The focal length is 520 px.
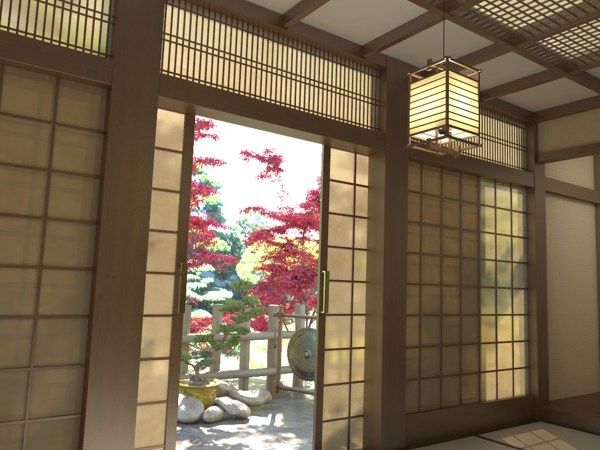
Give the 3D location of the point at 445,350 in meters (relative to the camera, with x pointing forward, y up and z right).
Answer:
(4.34, -1.04, 1.21)

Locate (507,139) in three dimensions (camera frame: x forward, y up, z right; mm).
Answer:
(5087, 840, 2034)

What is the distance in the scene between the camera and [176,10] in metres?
3.16

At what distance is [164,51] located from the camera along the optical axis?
10.2 feet

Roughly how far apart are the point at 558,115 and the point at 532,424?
291cm

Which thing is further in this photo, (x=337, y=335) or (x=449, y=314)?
(x=449, y=314)

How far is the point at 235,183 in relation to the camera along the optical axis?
33.6 feet

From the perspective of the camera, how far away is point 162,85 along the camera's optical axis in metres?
2.98

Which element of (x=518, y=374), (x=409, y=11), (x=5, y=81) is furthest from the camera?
(x=518, y=374)

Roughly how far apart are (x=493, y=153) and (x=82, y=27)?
3695mm

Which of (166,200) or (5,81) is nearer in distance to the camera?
(5,81)

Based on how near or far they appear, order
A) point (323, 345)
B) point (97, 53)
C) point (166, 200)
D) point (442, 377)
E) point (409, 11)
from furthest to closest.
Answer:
point (442, 377) > point (323, 345) > point (409, 11) > point (166, 200) > point (97, 53)

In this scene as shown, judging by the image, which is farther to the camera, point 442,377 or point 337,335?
point 442,377

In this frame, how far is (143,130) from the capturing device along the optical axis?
2.89 metres

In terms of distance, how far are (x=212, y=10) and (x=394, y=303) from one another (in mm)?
2409

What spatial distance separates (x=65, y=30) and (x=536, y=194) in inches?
172

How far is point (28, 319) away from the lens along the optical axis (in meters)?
2.57

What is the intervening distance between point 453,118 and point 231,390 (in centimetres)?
411

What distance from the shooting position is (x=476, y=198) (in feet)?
15.5

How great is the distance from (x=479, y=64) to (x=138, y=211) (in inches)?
116

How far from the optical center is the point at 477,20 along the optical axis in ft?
11.2

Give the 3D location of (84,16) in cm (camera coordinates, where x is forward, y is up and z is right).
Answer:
(284, 114, -118)

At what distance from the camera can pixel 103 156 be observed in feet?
9.23
